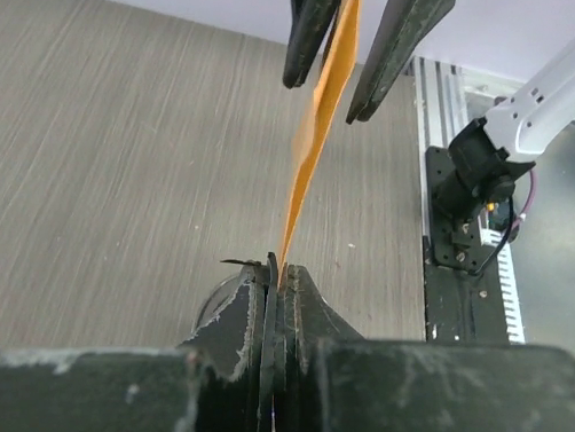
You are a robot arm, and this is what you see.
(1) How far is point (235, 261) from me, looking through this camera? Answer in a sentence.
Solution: The depth of point (235, 261) is 530 mm.
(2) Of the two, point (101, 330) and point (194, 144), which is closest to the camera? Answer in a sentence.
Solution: Of point (101, 330) and point (194, 144), the shallower in depth is point (101, 330).
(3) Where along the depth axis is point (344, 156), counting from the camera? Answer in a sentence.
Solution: The distance from the camera to point (344, 156) is 648 mm.
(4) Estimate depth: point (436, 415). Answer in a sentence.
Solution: Point (436, 415) sits 31 mm from the camera.
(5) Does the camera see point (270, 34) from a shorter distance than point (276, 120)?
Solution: No
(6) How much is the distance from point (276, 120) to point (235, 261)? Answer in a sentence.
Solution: In the real scene, point (276, 120) and point (235, 261) are separated by 234 mm, point to point.
